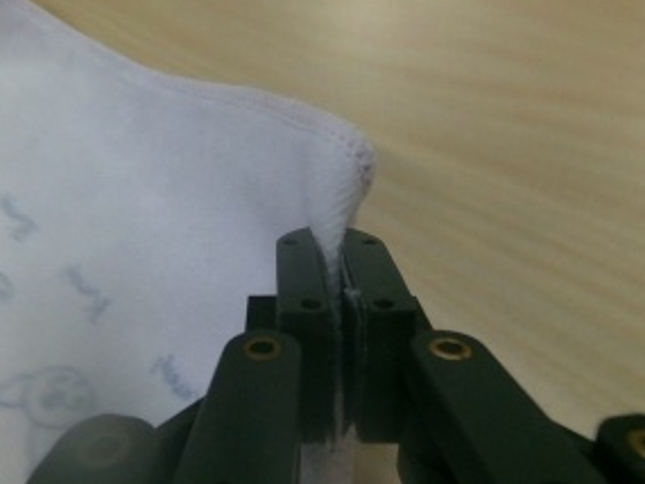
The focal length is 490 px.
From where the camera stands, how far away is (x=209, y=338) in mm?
130

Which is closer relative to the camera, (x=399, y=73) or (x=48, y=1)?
(x=399, y=73)

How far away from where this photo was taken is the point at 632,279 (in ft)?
0.46

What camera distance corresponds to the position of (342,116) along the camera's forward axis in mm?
187

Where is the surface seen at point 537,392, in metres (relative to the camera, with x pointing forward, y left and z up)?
(0.128, -0.054, -0.038)

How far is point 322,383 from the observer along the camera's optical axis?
0.08 meters

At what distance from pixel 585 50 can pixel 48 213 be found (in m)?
0.21

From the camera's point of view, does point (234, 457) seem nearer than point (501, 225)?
Yes

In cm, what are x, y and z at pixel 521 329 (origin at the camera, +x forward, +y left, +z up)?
(13.7, -5.3, -2.4)

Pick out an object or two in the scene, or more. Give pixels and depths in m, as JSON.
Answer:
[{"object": "cloth", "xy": [87, 173], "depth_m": 0.177}]

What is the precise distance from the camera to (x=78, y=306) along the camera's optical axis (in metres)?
0.15

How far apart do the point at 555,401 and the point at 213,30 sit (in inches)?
8.02

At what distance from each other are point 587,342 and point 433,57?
0.397ft

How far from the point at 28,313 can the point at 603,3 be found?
24.1cm

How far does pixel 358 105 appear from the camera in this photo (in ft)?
0.62

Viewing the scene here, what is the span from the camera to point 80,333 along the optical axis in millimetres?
141

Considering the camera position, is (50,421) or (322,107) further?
(322,107)

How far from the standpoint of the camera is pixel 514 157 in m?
0.17
